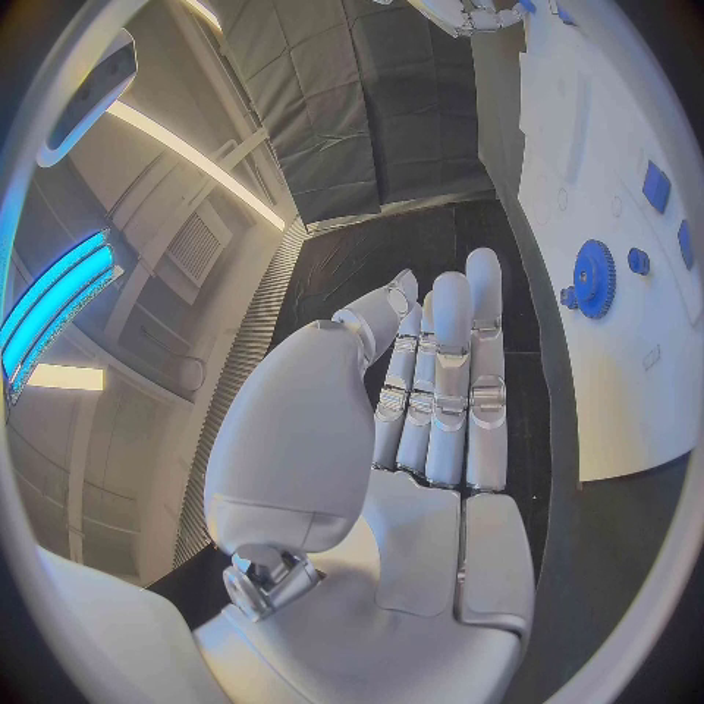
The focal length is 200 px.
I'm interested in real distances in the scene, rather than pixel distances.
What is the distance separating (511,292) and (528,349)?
20.3 cm

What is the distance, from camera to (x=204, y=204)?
54.57 inches

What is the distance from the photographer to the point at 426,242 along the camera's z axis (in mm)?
887

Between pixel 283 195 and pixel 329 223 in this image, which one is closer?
pixel 329 223

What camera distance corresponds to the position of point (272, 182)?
2.095 metres

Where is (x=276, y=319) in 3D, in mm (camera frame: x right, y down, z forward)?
(-469, -165, 1121)

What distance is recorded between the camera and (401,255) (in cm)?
91.4

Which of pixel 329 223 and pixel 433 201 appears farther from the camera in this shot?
pixel 329 223

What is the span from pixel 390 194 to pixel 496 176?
2.731ft

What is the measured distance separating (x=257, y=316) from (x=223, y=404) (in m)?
0.509

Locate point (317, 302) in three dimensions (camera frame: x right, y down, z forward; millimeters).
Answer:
(-200, -213, 1020)

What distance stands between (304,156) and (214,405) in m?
1.344

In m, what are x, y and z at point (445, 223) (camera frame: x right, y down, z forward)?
(0.456, -0.534, 0.885)

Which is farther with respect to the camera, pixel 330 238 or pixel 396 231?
pixel 330 238

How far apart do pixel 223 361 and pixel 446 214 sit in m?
1.583

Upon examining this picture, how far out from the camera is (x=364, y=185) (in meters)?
1.009

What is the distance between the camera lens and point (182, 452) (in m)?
1.041

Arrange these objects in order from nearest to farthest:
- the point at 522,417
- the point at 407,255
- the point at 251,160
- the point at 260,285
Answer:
the point at 522,417 → the point at 407,255 → the point at 260,285 → the point at 251,160

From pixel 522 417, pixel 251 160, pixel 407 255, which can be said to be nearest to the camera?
pixel 522 417

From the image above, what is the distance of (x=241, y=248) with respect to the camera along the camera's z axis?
1.766 meters

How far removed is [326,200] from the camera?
1.126 m

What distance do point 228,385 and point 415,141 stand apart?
154.5 centimetres

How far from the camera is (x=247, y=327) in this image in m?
1.242
